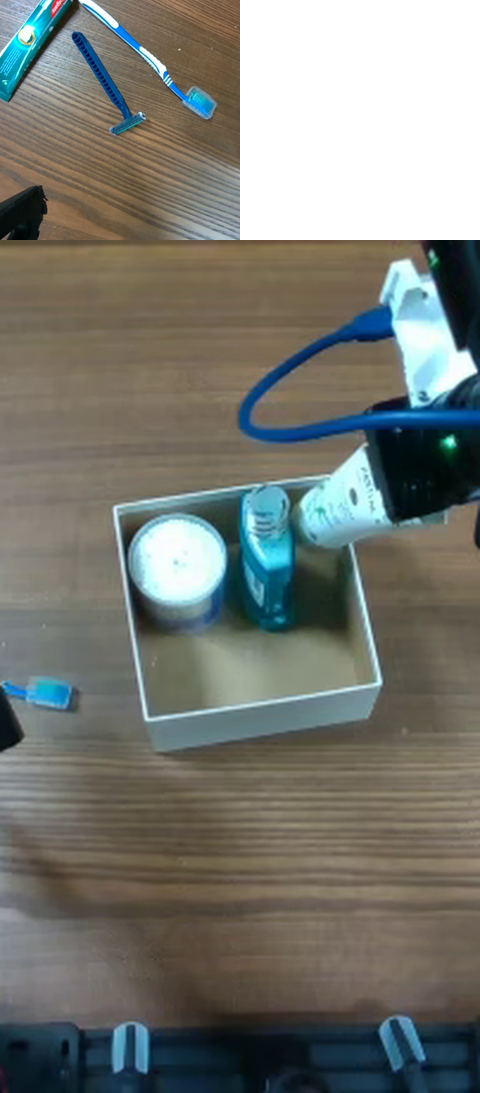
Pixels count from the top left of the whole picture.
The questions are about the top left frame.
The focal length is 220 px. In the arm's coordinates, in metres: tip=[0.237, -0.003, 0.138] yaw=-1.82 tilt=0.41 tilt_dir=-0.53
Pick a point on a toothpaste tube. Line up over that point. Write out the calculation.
Toothpaste tube: pixel (26, 46)
Where the gripper would land: (132, 141)
Offset right in the image ≈ -0.106 m
Offset up in the image ≈ 0.096 m
Image right, in the arm's axes = (cos(yaw), sin(yaw)) = (cos(-1.82), sin(-1.82)) = (-0.247, -0.969)
Image up, in the arm's axes = (-sin(yaw), cos(yaw)) = (0.969, -0.247)
Move = offset right · image right + offset up · image up = -0.106 · (-0.247, -0.969) + 0.096 · (0.969, -0.247) = (0.119, 0.079) m
Goal = tip + move = (0.237, -0.003) + (0.119, 0.079) = (0.356, 0.076) m
Distance to move = √(0.119² + 0.079²) = 0.143 m
Lined up before moving (within 0.02 m)? 0.143 ≥ 0.02, so no
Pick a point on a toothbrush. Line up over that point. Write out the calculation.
Toothbrush: pixel (156, 66)
Where the gripper would land: (132, 141)
Offset right in the image ≈ 0.025 m
Offset up in the image ≈ 0.082 m
Image right, in the arm's axes = (cos(yaw), sin(yaw)) = (cos(-1.82), sin(-1.82)) = (-0.247, -0.969)
Image up, in the arm's axes = (-sin(yaw), cos(yaw)) = (0.969, -0.247)
Move = offset right · image right + offset up · image up = 0.025 · (-0.247, -0.969) + 0.082 · (0.969, -0.247) = (0.073, -0.044) m
Goal = tip + move = (0.237, -0.003) + (0.073, -0.044) = (0.310, -0.047) m
Distance to move = √(0.073² + (-0.044)²) = 0.085 m
Lined up before moving (within 0.02 m)? 0.085 ≥ 0.02, so no
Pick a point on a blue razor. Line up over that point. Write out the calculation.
Blue razor: pixel (103, 83)
Where the gripper would land: (132, 141)
Offset right in the image ≈ -0.032 m
Offset up in the image ≈ 0.063 m
Image right, in the arm's axes = (cos(yaw), sin(yaw)) = (cos(-1.82), sin(-1.82)) = (-0.247, -0.969)
Image up, in the arm's axes = (-sin(yaw), cos(yaw)) = (0.969, -0.247)
Move = offset right · image right + offset up · image up = -0.032 · (-0.247, -0.969) + 0.063 · (0.969, -0.247) = (0.069, 0.015) m
Goal = tip + move = (0.237, -0.003) + (0.069, 0.015) = (0.306, 0.012) m
Distance to move = √(0.069² + 0.015²) = 0.071 m
Lined up before moving (within 0.02 m)? 0.071 ≥ 0.02, so no
